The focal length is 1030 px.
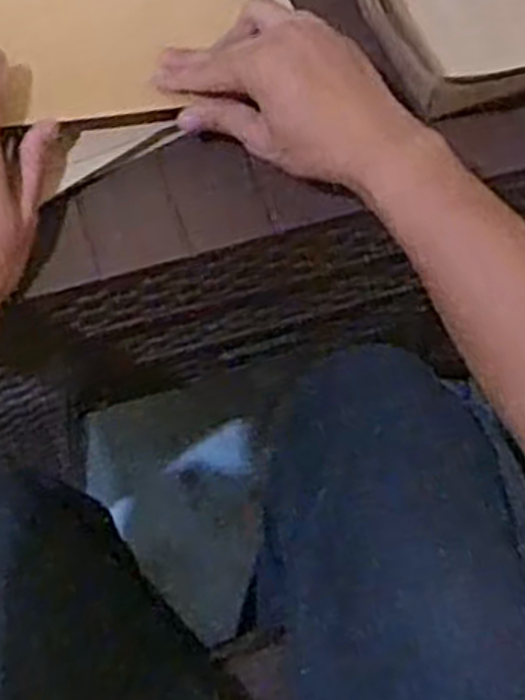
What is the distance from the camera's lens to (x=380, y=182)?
535 millimetres

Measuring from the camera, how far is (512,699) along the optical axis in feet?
2.15

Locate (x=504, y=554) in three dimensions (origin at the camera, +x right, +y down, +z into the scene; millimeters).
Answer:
(144, 119, 670)

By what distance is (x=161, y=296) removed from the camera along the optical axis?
66.6 cm

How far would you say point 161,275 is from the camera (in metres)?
0.66

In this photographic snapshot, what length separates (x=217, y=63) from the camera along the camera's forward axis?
1.907ft

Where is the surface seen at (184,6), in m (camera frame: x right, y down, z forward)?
(-0.052, -0.232, 0.671)

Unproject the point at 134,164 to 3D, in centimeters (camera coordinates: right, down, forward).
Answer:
(-8.0, -11.6, 63.3)

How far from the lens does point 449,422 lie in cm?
68.2

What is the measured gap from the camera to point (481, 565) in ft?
2.21

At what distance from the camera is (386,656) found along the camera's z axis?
68.3 cm

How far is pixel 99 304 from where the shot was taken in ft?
2.14
